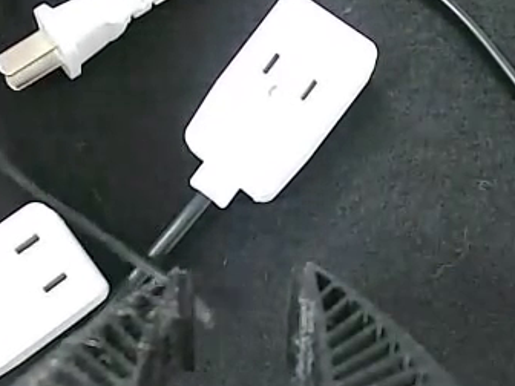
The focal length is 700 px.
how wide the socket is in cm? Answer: 3.1
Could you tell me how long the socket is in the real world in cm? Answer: 5.6
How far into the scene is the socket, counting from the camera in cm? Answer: 17.4
